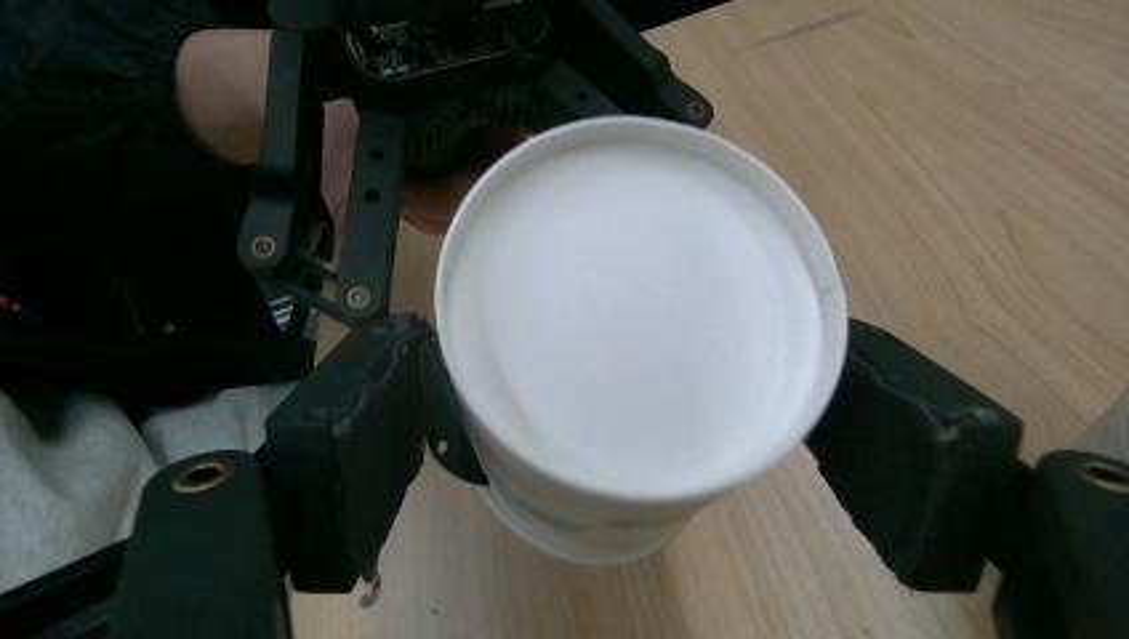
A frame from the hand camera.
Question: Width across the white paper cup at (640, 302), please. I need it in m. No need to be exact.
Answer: 0.05 m

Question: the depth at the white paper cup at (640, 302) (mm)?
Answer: 81 mm

